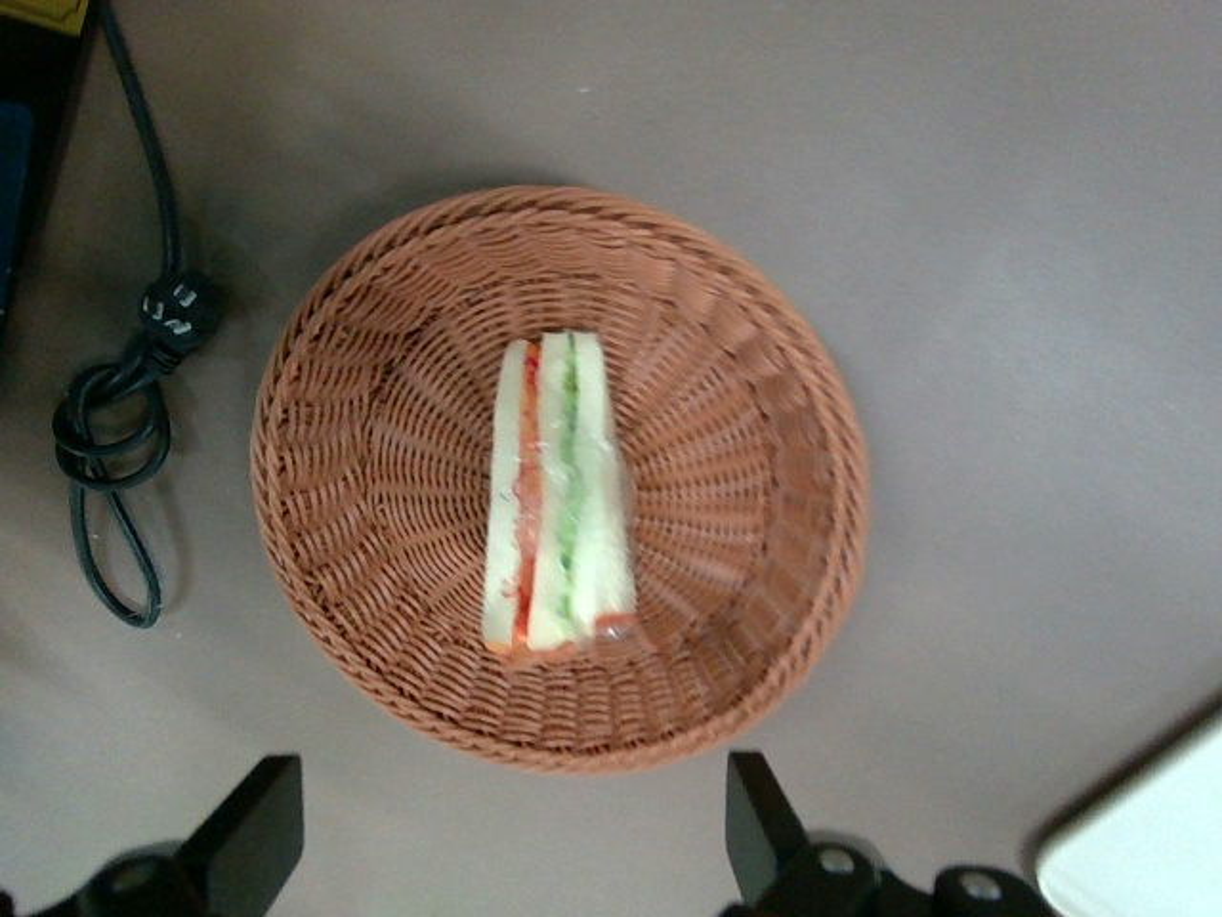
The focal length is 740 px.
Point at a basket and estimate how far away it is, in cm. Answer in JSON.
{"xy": [384, 631], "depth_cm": 40.2}
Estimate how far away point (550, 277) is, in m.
0.356
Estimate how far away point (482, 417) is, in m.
0.375
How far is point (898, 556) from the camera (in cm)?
39.2
